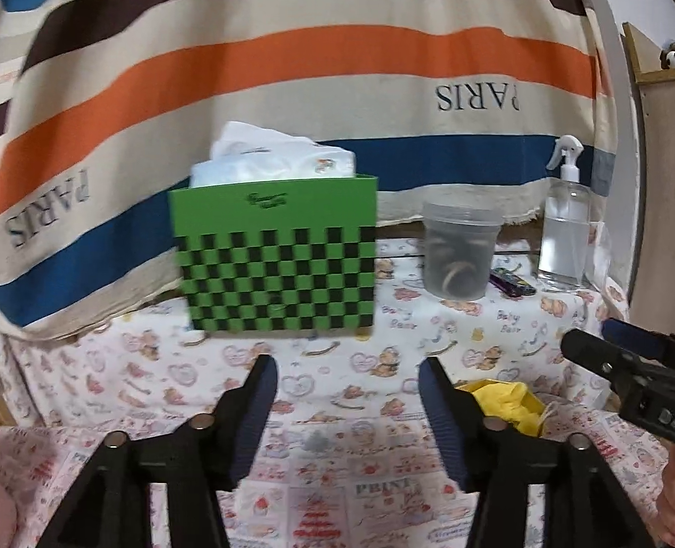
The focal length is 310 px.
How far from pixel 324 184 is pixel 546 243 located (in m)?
0.317

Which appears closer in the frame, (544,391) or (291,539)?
(291,539)

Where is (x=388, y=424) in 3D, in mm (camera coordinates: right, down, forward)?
(58, 174, 326)

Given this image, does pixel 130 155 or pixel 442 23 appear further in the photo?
pixel 442 23

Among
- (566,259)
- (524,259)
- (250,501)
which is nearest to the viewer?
(250,501)

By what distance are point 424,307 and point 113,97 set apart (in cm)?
38.7

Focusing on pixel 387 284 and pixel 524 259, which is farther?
pixel 524 259

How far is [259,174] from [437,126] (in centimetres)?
23.4

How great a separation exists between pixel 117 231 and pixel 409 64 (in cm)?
36.7

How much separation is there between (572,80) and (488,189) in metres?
0.201

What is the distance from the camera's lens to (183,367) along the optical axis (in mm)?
301

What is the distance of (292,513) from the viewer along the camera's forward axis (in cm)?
21.2

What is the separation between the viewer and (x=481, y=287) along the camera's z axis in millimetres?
326

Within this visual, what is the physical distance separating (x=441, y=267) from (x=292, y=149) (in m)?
0.196

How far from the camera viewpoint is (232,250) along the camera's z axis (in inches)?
9.67

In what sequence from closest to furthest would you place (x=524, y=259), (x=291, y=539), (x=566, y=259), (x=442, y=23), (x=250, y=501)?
(x=291, y=539) → (x=250, y=501) → (x=442, y=23) → (x=566, y=259) → (x=524, y=259)

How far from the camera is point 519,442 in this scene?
0.064 meters

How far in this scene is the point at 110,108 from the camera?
210 millimetres

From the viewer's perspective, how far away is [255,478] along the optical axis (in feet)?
0.812

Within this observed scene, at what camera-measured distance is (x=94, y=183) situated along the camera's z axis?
22.8 centimetres

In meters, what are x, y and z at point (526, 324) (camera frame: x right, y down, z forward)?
(0.219, 0.058, 0.308)

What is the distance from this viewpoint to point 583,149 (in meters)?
0.290

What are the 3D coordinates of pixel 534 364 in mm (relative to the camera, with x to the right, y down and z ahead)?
(252, 115, 327)
